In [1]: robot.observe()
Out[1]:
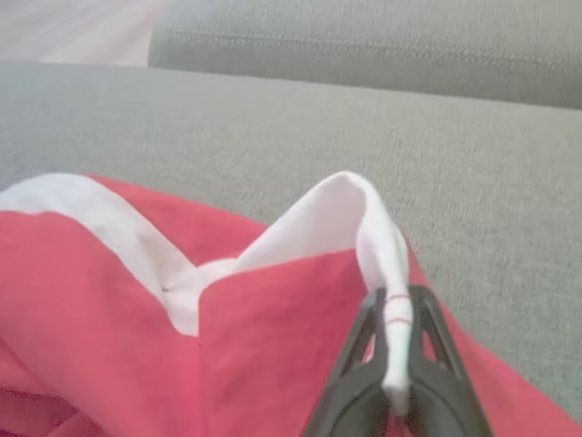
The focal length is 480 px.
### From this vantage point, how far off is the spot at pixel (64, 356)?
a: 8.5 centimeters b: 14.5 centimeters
b: 14.5 centimeters

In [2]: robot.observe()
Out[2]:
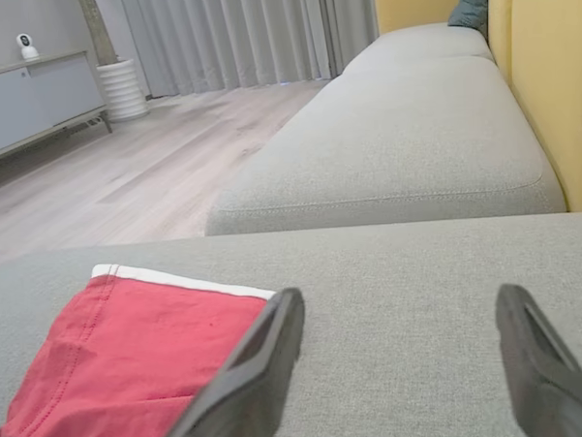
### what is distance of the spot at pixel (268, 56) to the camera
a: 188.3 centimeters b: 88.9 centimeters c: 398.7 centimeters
c: 398.7 centimeters

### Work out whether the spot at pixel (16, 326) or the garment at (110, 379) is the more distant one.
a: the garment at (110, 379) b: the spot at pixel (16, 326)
b: the spot at pixel (16, 326)

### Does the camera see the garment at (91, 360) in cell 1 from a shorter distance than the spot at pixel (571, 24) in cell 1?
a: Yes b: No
a: Yes

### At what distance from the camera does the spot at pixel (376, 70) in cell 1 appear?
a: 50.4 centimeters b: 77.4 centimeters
a: 50.4 centimeters

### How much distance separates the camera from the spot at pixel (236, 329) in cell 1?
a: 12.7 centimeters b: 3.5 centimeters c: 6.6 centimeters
a: 12.7 centimeters

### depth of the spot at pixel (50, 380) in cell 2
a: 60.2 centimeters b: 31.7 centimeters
b: 31.7 centimeters

